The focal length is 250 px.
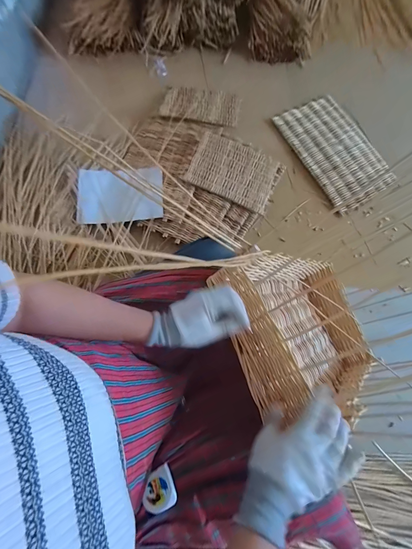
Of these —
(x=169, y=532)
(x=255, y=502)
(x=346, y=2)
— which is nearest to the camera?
(x=255, y=502)

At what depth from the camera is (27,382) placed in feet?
0.636

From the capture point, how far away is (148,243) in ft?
3.085

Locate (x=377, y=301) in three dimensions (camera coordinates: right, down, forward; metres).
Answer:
(0.608, 0.096, 0.904)

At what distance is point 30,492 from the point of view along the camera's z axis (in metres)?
0.165

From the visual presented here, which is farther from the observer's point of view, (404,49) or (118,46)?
(404,49)

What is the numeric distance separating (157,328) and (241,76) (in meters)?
1.409

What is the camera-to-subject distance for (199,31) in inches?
45.68

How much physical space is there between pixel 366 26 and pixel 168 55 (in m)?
1.097

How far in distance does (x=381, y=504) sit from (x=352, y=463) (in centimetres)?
62.2

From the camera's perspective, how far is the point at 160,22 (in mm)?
1096

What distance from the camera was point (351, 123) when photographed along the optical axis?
1118mm

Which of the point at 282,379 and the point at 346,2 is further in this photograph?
the point at 346,2

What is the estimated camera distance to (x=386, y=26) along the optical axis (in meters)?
1.414

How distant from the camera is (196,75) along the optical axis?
4.132 feet

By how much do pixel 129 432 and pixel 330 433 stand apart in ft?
0.909

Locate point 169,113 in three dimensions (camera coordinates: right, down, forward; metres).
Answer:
(-0.150, -0.672, 1.061)

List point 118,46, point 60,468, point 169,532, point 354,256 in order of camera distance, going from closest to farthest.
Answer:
point 60,468 < point 169,532 < point 354,256 < point 118,46

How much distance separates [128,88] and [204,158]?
663 millimetres

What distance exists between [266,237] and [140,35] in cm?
113.7

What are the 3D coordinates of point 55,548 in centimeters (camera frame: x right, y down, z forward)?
(-9.9, 18.0, 16.8)

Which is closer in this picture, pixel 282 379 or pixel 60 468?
pixel 60 468

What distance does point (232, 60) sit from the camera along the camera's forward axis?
1.237m
